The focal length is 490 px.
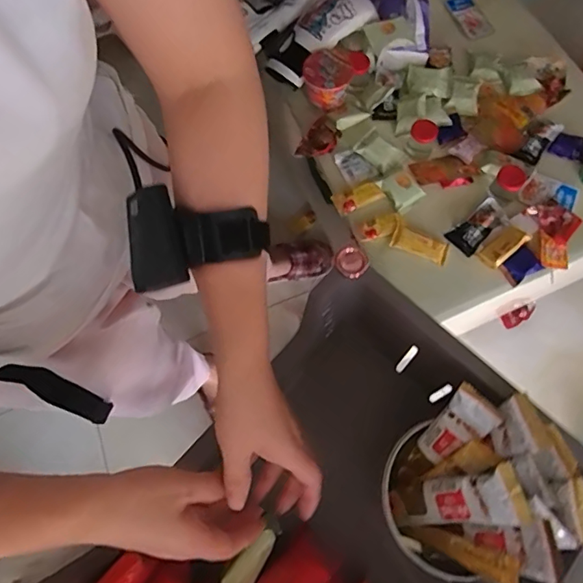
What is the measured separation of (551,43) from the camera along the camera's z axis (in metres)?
1.015

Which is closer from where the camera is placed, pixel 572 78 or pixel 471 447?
pixel 471 447

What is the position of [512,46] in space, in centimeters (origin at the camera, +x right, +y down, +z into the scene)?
(49.4, -54.7, 102.7)

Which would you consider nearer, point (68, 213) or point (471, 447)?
point (68, 213)

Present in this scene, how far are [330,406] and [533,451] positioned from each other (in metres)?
0.257

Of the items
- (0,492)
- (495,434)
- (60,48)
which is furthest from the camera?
(495,434)

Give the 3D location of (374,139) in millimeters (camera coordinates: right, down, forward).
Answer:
(162, -295, 922)

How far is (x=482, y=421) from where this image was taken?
40.5 cm

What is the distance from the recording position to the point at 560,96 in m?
0.935

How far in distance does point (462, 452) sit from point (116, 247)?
1.118 ft

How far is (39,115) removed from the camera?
8.93 inches

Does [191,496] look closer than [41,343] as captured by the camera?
Yes

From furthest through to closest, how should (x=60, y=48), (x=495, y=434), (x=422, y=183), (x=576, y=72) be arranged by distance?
(x=576, y=72)
(x=422, y=183)
(x=495, y=434)
(x=60, y=48)

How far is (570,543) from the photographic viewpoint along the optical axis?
363mm

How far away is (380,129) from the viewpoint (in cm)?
96.9

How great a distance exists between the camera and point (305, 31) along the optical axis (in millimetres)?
944

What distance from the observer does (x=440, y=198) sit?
90.0cm

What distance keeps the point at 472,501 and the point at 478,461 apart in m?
0.033

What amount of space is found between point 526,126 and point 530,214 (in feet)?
0.656

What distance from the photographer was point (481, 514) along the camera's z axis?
39.8 cm

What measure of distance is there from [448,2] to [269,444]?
42.69 inches

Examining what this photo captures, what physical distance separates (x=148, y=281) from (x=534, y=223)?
2.462 feet

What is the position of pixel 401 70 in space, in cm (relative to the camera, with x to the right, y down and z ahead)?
(22.7, -45.5, 96.5)
